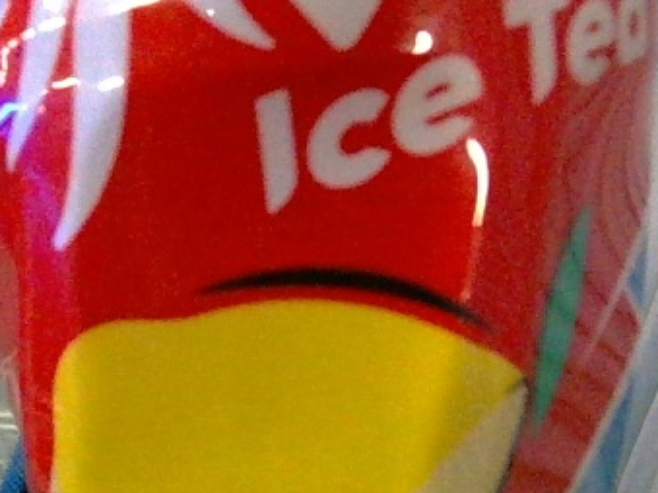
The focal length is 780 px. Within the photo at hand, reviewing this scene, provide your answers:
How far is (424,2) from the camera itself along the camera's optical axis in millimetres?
55

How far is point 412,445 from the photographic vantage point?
5.6 cm

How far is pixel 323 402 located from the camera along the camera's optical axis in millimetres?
55

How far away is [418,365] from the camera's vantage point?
5.6 centimetres

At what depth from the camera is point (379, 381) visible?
5.5 cm

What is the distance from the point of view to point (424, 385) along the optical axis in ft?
0.184

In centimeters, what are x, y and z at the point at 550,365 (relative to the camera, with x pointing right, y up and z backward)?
(1.7, -0.9, -6.2)

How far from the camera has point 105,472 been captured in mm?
55

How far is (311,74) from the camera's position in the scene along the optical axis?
53mm

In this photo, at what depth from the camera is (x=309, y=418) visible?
5.5cm

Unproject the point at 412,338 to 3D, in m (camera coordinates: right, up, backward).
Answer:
(0.006, -0.007, -0.056)

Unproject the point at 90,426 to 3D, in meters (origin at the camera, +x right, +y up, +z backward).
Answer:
(-0.017, -0.013, -0.054)
